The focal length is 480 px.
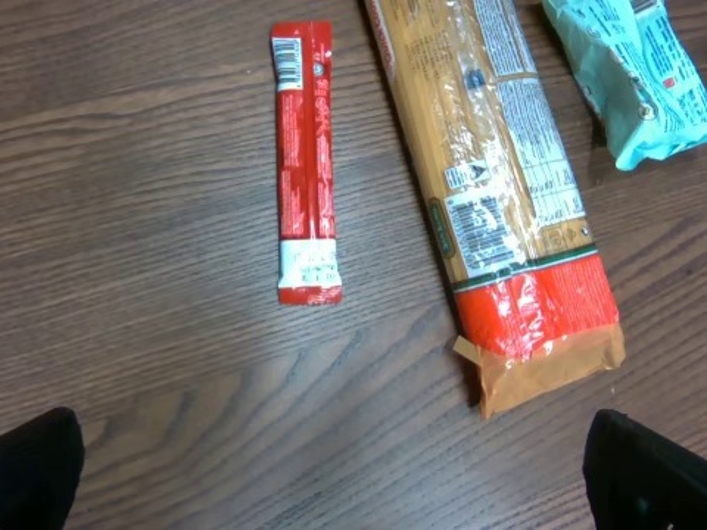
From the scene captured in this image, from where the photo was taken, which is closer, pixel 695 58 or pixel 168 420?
pixel 168 420

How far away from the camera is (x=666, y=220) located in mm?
310

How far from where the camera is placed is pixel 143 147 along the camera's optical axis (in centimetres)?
24.8

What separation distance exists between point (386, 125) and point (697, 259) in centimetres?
21.5

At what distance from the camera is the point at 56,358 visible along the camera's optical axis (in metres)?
0.23

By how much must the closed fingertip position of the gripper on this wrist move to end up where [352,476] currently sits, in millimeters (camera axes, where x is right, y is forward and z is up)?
(6, 157, -78)

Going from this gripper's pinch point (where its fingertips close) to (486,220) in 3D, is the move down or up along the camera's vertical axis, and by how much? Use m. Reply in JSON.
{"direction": "up", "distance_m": 0.057}

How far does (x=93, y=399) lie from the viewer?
0.752ft

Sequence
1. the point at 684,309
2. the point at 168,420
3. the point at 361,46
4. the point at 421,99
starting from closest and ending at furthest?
1. the point at 168,420
2. the point at 421,99
3. the point at 361,46
4. the point at 684,309

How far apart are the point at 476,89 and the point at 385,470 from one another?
0.21 metres

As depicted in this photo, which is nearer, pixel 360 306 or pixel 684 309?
pixel 360 306

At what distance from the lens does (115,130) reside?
0.25 meters

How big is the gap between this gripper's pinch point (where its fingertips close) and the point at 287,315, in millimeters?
162

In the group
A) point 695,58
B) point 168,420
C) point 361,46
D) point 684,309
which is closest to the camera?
point 168,420

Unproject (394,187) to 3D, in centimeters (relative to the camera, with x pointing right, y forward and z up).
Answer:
(2.3, 27.5, 4.4)

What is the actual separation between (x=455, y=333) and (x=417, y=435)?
0.06 meters

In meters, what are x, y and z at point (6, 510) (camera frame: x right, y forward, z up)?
(-0.055, 0.072, -0.039)

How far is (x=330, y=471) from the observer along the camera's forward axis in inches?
9.83

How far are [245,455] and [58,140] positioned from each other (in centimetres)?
19.0

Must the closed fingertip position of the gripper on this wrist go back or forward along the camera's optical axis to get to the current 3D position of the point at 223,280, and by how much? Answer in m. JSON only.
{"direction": "forward", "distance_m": 0.154}

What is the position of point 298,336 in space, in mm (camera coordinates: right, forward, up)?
(-30, 254, -38)

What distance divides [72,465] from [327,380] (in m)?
0.17

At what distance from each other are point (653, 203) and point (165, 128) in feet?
0.97

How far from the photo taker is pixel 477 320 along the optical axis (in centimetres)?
25.4

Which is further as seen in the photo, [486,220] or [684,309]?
[684,309]

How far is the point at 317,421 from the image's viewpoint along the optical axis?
251 mm

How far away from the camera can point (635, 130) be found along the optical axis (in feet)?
0.90
